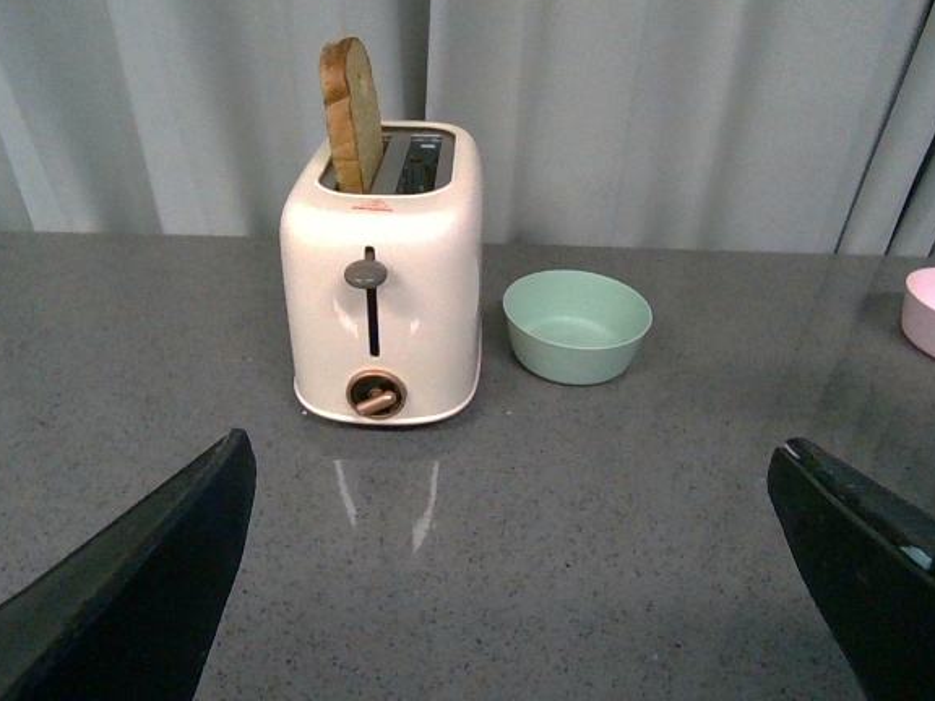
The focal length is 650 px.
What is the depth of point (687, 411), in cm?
48.7
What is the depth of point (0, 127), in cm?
65.0
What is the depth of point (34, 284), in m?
0.637
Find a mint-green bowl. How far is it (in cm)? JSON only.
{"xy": [577, 323], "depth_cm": 57.9}
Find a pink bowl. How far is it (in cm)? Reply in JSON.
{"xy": [934, 320], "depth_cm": 54.9}
